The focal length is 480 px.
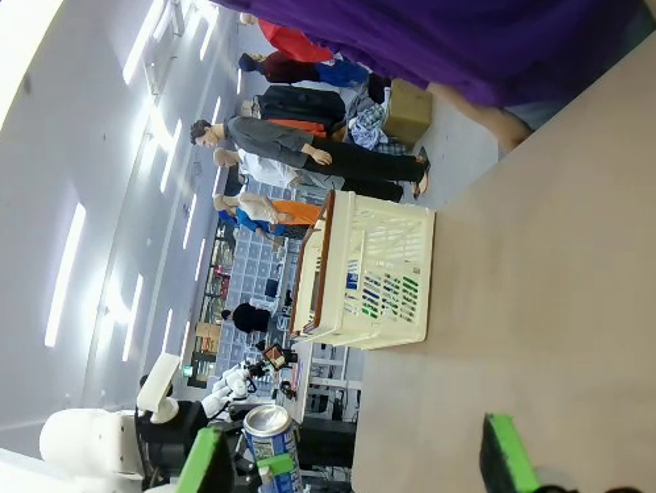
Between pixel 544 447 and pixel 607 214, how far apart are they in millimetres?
251

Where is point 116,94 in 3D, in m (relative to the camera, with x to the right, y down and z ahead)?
(-1.791, -1.325, 3.639)

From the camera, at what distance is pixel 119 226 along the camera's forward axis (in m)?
4.305

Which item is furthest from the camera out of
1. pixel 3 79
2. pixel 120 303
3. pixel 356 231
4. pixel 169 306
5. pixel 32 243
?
pixel 169 306

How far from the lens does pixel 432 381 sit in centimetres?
76.0

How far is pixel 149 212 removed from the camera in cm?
506.0

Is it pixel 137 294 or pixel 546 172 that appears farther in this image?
pixel 137 294

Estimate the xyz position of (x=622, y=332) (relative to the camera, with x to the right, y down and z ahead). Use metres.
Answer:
(0.267, 0.074, 0.367)

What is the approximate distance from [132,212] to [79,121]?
1.571 meters

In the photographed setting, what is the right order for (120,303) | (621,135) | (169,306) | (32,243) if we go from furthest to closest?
1. (169,306)
2. (120,303)
3. (32,243)
4. (621,135)

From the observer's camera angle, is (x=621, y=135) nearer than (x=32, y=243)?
Yes

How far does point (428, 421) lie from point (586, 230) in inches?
17.17

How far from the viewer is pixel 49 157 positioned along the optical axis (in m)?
2.792

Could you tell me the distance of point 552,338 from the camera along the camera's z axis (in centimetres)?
47.1

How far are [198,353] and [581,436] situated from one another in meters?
5.432

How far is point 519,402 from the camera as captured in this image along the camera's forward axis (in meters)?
0.505

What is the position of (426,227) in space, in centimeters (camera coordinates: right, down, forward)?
(18.3, -3.7, 87.4)

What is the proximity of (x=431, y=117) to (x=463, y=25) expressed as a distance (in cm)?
303.7

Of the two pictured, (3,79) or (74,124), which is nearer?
(3,79)

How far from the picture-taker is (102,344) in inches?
167.66

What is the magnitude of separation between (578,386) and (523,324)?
133mm

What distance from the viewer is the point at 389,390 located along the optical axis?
0.951 metres

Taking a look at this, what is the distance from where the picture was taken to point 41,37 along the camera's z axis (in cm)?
233.1
